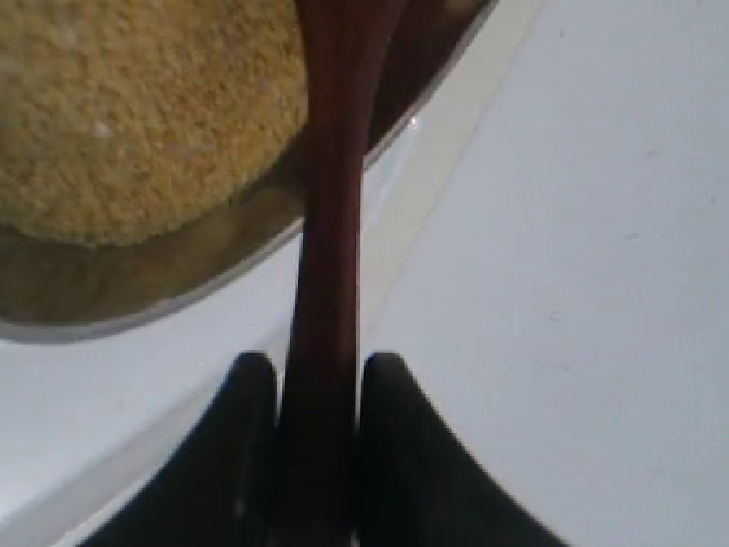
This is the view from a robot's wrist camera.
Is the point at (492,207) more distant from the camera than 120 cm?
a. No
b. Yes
a.
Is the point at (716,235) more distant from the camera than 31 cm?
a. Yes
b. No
a.
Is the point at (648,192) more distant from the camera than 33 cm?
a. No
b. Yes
b.
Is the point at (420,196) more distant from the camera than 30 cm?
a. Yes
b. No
a.
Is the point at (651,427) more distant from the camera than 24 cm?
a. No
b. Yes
b.
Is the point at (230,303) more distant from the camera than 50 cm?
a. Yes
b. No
b.
